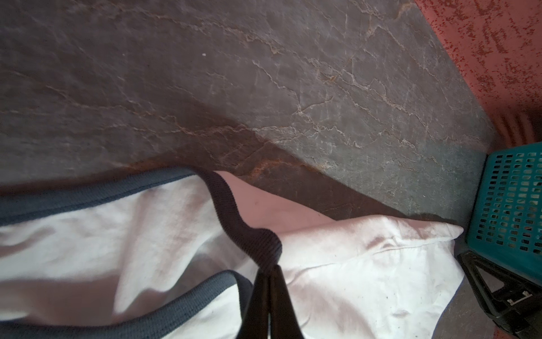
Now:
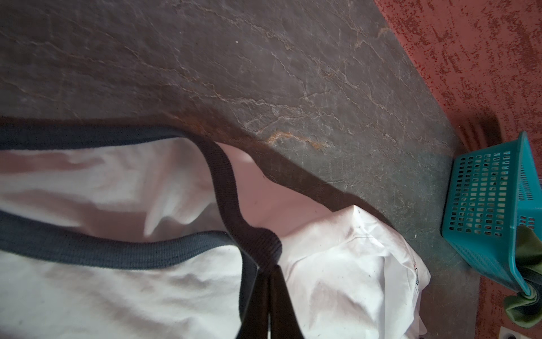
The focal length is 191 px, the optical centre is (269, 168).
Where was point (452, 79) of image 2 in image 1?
[494, 60]
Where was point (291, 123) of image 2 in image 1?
[281, 147]
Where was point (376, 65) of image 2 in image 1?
[394, 55]
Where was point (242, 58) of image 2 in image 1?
[213, 75]
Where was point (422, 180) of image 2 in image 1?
[445, 186]
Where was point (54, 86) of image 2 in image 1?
out of view
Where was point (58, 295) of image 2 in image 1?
out of view
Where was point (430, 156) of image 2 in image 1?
[457, 156]
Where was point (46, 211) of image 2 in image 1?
out of view
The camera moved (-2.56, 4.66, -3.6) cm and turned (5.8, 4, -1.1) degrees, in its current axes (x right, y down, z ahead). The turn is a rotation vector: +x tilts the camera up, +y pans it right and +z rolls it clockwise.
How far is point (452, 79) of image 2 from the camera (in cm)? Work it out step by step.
In image 1: (494, 60)
Lens distortion: small, but non-square pixels can throw off triangulation
Depth ≈ 39.3 cm
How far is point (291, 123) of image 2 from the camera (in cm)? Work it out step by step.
In image 1: (281, 147)
Lens distortion: small
With the camera's turn undone = (281, 147) rotated by (-5.8, -4, 1.1) degrees = (268, 167)
Disparity in y = 167 - 123 = 44 px
Pixels from centre = 167 - 168 = -1 px
Depth = (focal length · move down - pixels from centre · move ahead) / disparity = (191 · 4.66 - (-1) · (-3.6)) / 44 = (890.06 - 3.6) / 44 = 886.46 / 44 = 20.1 cm
